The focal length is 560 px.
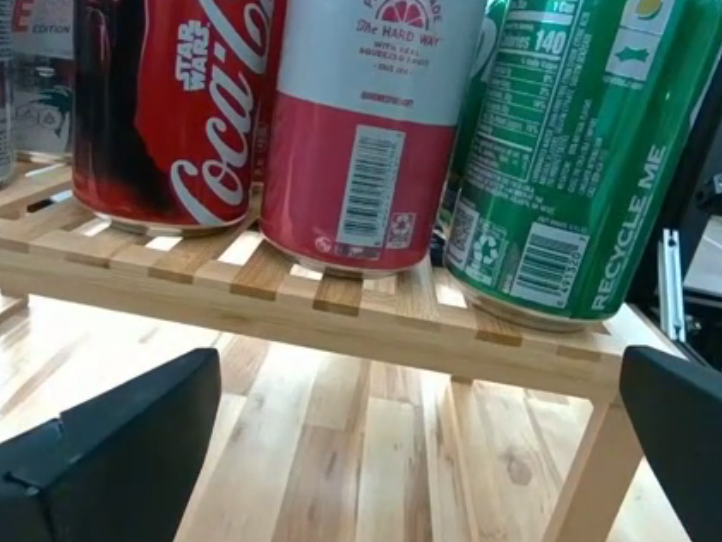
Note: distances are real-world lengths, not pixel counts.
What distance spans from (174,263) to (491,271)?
10.6 cm

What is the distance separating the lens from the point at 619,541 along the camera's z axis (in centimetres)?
34.0

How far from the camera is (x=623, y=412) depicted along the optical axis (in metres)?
0.191

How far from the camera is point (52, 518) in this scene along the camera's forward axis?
0.199 ft

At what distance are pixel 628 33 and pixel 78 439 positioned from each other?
16.2 centimetres

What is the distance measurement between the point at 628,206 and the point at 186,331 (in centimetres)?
39.4

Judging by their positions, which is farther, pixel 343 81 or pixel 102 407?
pixel 343 81

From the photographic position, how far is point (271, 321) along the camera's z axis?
184 mm

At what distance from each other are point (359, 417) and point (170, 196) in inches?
10.34

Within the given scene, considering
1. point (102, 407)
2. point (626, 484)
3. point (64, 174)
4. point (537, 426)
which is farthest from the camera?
point (537, 426)

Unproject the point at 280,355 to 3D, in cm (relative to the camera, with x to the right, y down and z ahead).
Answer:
(-6.8, 7.2, 47.1)

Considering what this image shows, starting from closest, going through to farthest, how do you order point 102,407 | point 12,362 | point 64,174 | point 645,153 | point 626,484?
point 102,407
point 645,153
point 626,484
point 64,174
point 12,362

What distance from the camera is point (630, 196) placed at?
0.553 feet

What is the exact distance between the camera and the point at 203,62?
0.182 m

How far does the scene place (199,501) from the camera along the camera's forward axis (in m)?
0.314

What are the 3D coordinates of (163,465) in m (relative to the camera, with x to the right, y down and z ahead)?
(-0.030, 0.030, 0.085)

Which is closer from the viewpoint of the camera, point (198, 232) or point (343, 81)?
point (343, 81)

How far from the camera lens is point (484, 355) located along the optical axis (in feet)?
0.602

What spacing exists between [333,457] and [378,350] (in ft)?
0.679

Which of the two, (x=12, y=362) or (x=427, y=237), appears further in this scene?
(x=12, y=362)

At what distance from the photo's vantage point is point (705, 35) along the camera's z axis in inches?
6.08

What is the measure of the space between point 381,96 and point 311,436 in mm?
273

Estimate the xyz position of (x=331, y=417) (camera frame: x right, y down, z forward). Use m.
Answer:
(-0.021, 0.107, 0.405)
